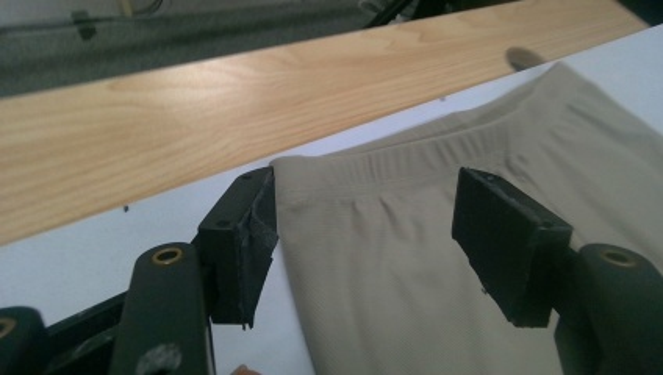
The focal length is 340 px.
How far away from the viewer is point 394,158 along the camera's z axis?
0.20 meters

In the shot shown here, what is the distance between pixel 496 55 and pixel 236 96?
0.813ft

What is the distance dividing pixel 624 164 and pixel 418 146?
15.7 centimetres

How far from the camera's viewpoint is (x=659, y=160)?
24.8 cm

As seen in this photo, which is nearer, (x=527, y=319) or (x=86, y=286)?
(x=527, y=319)

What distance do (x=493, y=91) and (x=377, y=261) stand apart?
0.17 meters

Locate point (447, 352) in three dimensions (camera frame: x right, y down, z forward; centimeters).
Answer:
(5.1, 7.2, 14.7)

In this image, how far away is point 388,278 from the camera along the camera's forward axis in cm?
16.0

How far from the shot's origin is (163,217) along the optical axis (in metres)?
0.15

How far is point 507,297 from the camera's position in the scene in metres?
0.08

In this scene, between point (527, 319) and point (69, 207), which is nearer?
point (527, 319)

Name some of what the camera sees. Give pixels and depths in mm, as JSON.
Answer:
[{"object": "fabric", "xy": [407, 235], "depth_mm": 174}]

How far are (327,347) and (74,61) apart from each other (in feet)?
4.33

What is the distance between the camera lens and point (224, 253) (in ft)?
0.23

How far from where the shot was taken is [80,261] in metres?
0.14

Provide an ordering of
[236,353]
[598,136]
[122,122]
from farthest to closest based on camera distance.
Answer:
[598,136] → [122,122] → [236,353]

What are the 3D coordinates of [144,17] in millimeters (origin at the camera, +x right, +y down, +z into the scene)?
(-680, -619, 1225)

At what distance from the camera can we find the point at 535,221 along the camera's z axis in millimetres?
71
